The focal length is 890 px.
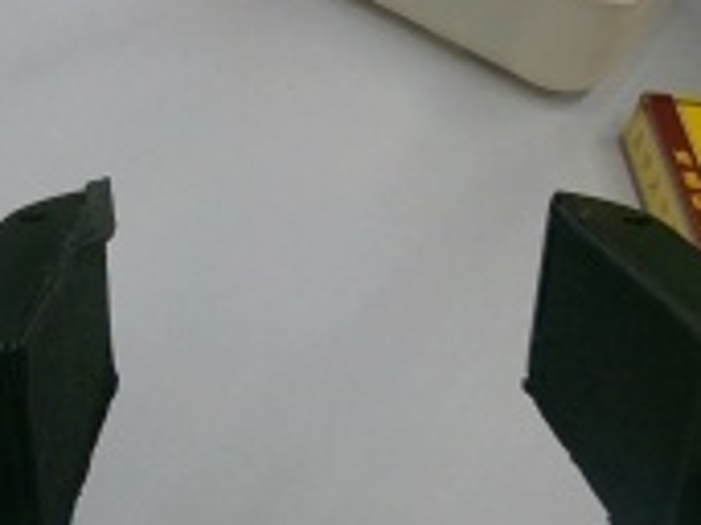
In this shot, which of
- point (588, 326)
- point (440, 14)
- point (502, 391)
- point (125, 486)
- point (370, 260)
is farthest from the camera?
point (440, 14)

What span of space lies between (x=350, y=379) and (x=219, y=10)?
184mm

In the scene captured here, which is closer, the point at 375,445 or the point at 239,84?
the point at 375,445

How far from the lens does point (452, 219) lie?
1.033 ft

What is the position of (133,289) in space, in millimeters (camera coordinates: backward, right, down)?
(-270, -67, 8)

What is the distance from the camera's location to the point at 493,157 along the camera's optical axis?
13.40 inches

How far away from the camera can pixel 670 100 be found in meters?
0.34

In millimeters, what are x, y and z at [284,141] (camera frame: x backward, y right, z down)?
(-326, -24, -44)

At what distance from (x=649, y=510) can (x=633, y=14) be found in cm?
27.7

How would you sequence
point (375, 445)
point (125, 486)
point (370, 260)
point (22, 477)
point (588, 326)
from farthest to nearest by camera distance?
point (370, 260) → point (375, 445) → point (125, 486) → point (588, 326) → point (22, 477)

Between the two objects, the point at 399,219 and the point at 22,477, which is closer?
the point at 22,477

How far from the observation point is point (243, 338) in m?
0.27

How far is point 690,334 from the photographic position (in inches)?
3.23

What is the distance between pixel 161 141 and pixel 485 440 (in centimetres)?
15.2

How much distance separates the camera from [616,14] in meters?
0.33

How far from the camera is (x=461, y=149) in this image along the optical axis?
0.34 meters

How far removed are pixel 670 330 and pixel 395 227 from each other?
0.22 m

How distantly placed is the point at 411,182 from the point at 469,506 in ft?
0.41

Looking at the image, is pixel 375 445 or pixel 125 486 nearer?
pixel 125 486

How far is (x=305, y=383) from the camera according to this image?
25.9cm

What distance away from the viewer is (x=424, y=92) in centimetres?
35.9

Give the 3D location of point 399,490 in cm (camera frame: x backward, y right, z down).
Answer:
(-24.2, 1.3, 6.2)

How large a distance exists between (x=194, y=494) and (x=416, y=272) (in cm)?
10.7
